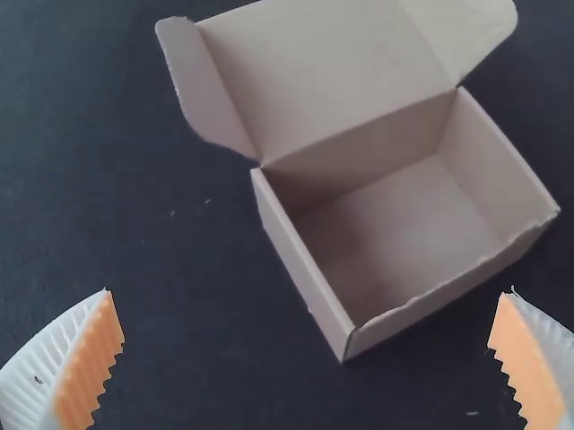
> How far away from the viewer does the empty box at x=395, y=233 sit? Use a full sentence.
The depth at the empty box at x=395, y=233 is 39.1 cm.
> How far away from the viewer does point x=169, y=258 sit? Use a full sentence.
The depth at point x=169, y=258 is 38.5 cm.
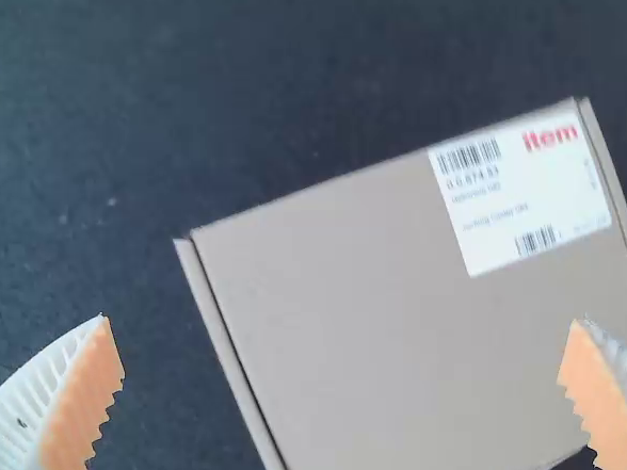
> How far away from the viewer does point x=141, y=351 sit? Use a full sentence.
The depth at point x=141, y=351 is 29.0 cm.
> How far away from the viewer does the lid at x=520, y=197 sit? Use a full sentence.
The depth at the lid at x=520, y=197 is 20.9 cm.
